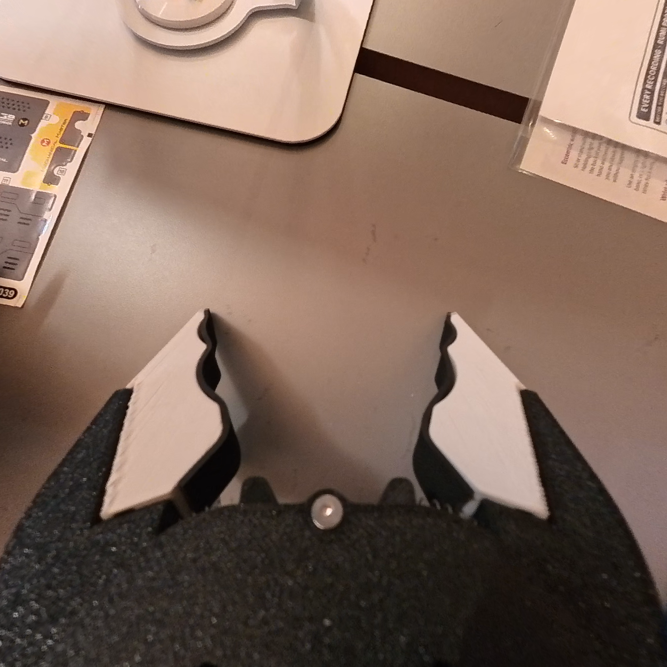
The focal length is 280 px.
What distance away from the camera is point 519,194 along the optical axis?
162 mm

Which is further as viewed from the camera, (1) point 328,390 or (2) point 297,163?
(2) point 297,163

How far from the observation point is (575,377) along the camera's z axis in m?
0.14

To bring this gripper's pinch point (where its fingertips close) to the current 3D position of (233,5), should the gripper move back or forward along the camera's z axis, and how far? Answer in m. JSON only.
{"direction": "forward", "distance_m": 0.020}

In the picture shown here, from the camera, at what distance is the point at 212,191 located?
0.16 m

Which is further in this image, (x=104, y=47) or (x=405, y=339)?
(x=104, y=47)

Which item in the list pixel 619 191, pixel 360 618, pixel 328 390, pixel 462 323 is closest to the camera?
pixel 360 618

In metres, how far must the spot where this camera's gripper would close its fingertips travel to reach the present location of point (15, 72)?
0.24

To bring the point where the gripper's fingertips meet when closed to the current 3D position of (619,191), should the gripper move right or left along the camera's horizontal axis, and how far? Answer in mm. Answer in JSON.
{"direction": "right", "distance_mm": 166}

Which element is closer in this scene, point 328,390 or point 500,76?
point 328,390

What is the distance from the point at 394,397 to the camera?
141mm

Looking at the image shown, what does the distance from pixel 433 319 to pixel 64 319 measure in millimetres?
193

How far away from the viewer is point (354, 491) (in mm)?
133

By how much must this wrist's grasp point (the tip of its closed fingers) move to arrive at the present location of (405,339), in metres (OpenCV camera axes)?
(0.038, 0.017, -0.006)

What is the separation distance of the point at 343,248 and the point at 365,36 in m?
0.15

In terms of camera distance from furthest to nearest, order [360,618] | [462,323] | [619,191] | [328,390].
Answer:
[619,191] → [328,390] → [462,323] → [360,618]

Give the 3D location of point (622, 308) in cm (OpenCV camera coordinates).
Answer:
(15.5, -1.3, 15.0)

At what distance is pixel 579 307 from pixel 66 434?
0.881ft

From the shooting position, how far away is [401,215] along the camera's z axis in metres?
0.16

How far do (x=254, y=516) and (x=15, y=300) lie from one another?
18.6 centimetres

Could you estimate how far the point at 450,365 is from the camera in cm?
9.7

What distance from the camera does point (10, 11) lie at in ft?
0.57

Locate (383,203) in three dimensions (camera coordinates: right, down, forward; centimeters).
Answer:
(2.8, -7.5, 16.0)

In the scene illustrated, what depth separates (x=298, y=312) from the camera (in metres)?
0.15

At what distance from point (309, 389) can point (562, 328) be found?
0.14 meters

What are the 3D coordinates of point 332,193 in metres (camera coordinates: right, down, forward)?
(0.000, -0.081, 0.161)

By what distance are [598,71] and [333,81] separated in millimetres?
168
